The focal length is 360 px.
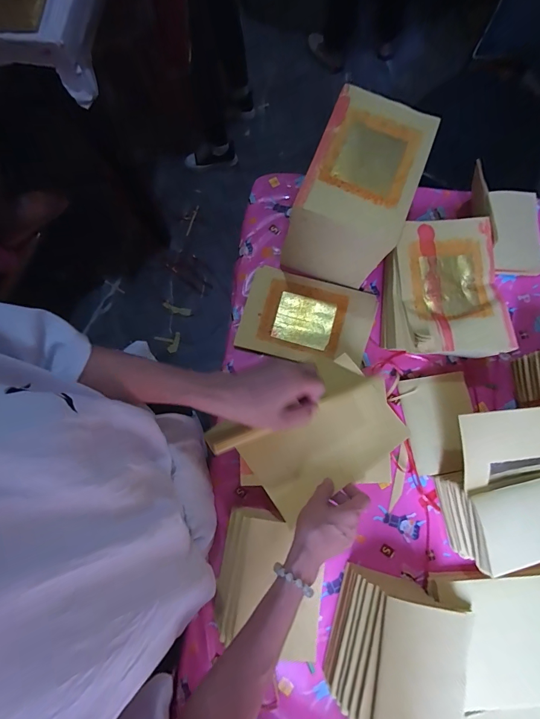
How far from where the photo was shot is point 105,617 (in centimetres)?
22.0

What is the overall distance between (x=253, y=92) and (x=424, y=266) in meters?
1.30

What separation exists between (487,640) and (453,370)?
410 mm

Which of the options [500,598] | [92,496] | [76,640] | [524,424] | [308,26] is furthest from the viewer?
[308,26]

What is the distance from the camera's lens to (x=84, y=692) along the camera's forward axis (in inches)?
7.55

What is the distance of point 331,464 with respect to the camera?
0.53 m

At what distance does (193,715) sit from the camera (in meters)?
0.33

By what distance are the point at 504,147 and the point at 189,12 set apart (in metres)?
1.09

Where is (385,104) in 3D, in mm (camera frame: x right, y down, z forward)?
(175, -389, 538)

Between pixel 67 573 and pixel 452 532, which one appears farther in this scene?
pixel 452 532

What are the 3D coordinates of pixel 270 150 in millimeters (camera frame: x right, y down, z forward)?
(2, -955, 1619)

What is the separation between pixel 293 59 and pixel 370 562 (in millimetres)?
1876

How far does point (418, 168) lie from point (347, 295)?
0.741 feet

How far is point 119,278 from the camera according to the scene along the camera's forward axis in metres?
1.50

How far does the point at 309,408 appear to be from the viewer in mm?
409

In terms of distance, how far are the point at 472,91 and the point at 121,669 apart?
1.55 m

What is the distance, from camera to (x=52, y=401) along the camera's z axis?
0.830 ft

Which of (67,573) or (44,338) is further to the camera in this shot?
(44,338)

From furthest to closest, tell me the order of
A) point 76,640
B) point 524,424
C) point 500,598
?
point 500,598
point 524,424
point 76,640

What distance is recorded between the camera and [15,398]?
0.756ft

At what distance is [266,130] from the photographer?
1.56 m

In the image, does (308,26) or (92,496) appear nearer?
(92,496)

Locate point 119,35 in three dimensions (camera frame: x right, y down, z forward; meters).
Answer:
(-0.481, -1.039, 1.133)
